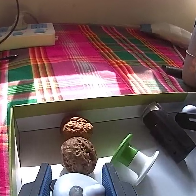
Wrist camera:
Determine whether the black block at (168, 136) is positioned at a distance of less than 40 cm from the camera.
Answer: Yes
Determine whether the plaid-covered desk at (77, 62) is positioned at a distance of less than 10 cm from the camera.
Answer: No
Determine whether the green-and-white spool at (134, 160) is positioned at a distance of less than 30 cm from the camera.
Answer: Yes
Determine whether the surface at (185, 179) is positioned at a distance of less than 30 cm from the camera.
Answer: Yes
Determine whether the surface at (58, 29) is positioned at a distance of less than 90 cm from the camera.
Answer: Yes
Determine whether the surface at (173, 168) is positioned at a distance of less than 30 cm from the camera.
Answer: Yes
